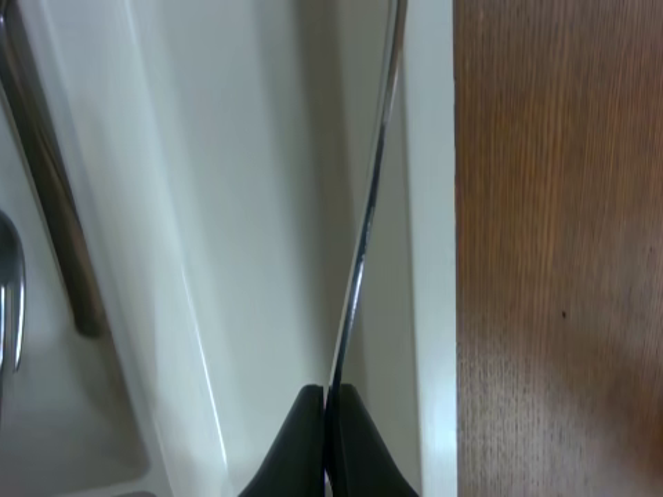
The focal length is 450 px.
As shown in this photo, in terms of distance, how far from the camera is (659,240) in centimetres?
22.7

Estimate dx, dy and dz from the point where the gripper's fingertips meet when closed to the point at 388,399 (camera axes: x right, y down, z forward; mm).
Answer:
(26, 34, 107)

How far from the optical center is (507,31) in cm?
18.3

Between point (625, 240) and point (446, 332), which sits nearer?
point (446, 332)

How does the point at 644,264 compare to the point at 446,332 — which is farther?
the point at 644,264

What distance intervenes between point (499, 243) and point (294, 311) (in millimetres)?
101

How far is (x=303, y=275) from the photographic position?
0.198m

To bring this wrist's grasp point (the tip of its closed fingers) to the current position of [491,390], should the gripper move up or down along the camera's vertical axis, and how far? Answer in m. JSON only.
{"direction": "down", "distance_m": 0.041}

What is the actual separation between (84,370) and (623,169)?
262 mm

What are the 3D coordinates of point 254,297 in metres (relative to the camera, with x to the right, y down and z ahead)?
(-0.034, 0.022, 0.197)

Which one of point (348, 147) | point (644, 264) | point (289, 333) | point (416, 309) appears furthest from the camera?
point (644, 264)

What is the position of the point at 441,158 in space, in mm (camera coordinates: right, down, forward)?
(34, -28, 140)

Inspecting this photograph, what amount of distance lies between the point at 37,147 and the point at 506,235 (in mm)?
199

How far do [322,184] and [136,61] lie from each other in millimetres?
83

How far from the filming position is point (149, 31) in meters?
0.160

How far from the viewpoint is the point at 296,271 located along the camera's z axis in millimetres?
197

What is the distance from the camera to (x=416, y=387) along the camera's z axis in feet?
0.577

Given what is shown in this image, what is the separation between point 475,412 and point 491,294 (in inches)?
2.70

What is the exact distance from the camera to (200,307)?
0.637 ft

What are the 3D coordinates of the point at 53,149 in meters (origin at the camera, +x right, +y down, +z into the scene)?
(-0.103, -0.037, 0.165)

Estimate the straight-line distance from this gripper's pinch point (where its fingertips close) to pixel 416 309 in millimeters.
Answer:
74

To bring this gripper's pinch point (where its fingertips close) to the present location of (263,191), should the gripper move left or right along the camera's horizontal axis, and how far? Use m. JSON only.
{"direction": "left", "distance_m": 0.027}

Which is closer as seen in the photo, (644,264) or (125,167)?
(125,167)

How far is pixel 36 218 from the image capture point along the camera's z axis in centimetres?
17.1

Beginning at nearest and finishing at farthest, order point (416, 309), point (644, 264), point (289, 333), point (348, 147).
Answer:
point (416, 309)
point (348, 147)
point (289, 333)
point (644, 264)

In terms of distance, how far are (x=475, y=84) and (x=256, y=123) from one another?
93 millimetres

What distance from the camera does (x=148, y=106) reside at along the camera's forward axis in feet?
0.548
